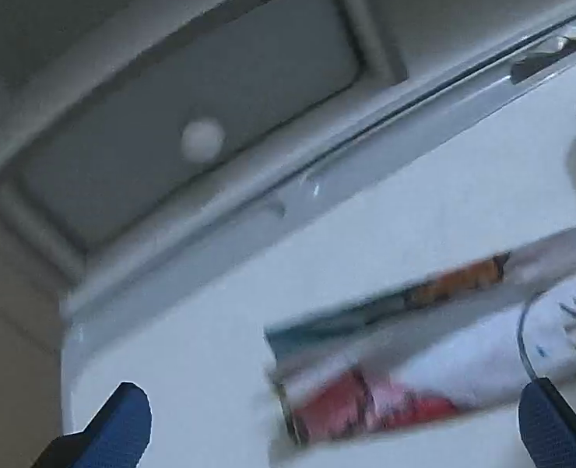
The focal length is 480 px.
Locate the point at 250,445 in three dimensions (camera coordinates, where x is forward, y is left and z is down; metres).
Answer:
(0.180, 0.016, 0.084)

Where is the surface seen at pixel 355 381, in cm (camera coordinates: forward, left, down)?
(16.7, -2.4, 5.3)

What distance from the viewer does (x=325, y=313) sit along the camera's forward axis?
172 mm

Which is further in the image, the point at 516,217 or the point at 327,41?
the point at 327,41

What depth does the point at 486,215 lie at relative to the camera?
202 mm

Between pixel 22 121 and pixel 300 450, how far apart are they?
0.24 meters

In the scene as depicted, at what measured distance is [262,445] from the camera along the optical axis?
178 millimetres

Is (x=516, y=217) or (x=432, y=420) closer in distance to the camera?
(x=432, y=420)

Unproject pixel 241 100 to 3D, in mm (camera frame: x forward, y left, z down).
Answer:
(286, 29, -82)

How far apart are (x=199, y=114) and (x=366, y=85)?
0.11m

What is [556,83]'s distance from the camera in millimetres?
238

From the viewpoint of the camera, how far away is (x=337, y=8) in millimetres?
267

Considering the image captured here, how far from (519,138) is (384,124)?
82 mm

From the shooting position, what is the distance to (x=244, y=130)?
0.30 metres

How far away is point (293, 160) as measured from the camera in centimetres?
28.4

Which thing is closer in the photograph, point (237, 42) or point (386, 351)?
point (386, 351)

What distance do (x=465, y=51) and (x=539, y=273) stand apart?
7.57 inches

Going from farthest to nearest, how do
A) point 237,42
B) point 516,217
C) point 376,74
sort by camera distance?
point 376,74, point 237,42, point 516,217

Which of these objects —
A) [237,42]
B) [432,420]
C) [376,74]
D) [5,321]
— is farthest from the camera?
[5,321]

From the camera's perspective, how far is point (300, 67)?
28.6 cm

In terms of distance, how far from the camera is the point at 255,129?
303 mm

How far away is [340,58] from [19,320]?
422mm

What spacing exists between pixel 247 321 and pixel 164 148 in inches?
5.07
